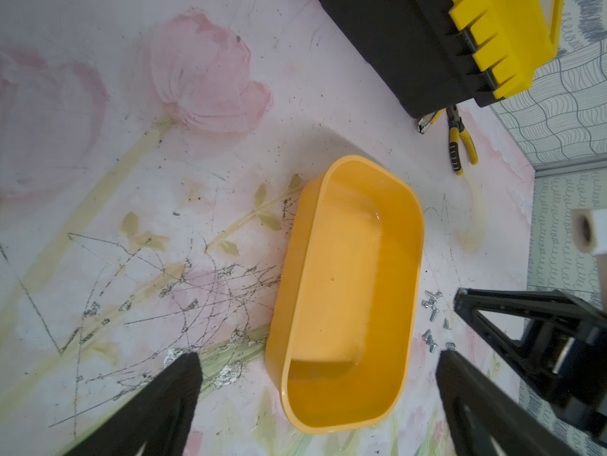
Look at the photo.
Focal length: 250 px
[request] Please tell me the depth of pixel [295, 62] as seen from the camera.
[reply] 11.7 inches
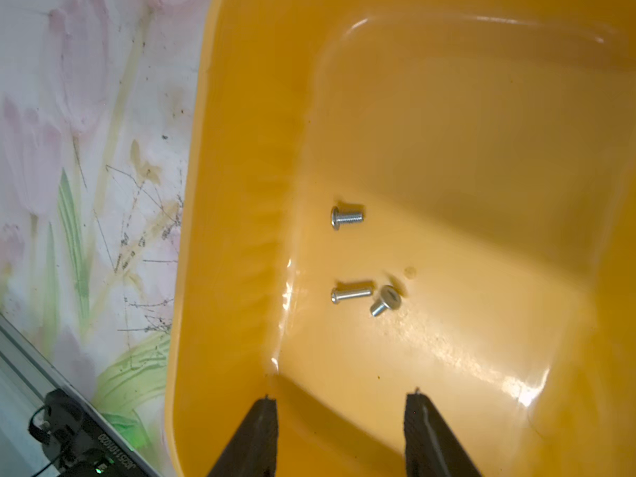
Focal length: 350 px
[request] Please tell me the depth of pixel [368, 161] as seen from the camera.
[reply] 6.8 inches
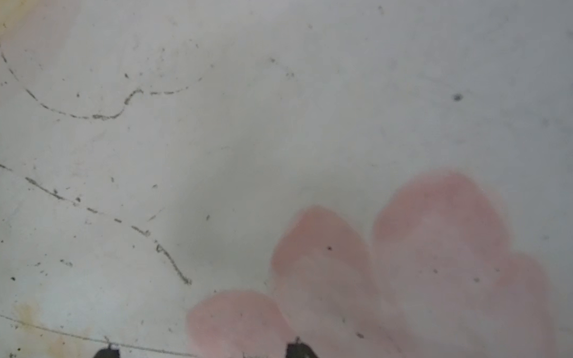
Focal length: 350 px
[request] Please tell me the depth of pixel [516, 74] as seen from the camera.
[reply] 4.4 inches
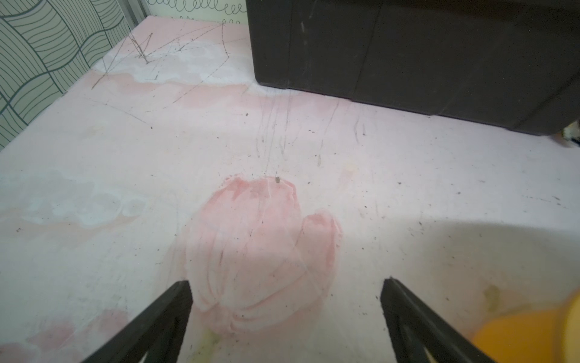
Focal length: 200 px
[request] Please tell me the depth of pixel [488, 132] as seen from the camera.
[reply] 8.5 inches
